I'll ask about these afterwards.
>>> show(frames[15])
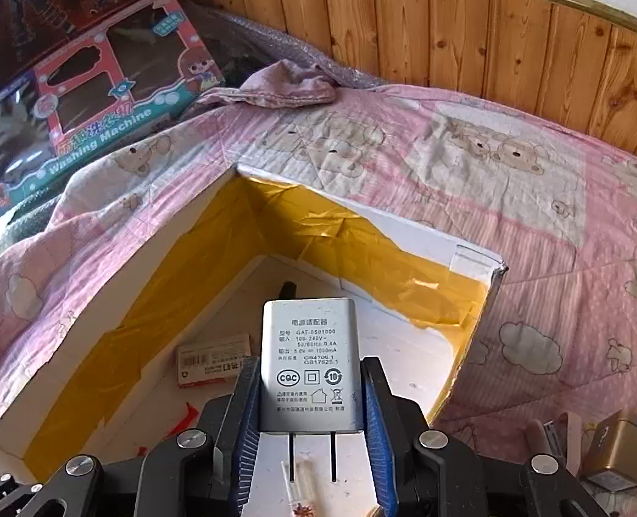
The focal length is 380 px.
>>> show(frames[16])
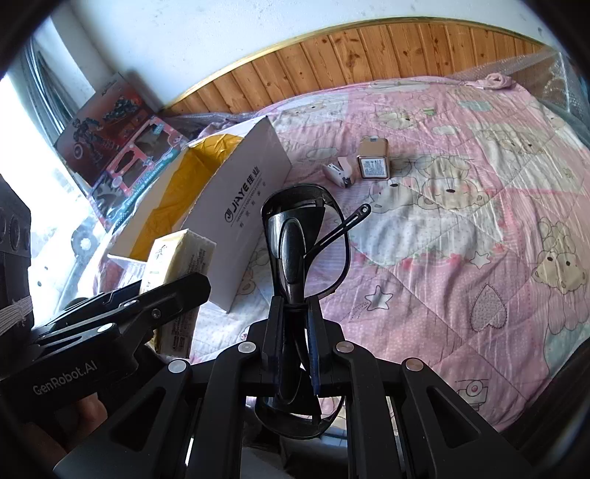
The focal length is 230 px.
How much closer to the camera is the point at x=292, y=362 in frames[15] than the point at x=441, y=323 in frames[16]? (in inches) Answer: 2.8 in
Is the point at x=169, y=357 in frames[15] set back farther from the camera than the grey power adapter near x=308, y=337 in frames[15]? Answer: yep
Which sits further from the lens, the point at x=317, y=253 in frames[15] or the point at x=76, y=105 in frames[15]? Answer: the point at x=76, y=105 in frames[15]
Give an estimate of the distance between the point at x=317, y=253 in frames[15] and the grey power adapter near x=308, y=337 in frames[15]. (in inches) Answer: ~8.7 in
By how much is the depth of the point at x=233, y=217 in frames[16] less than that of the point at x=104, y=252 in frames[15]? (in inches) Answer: 5.6 in
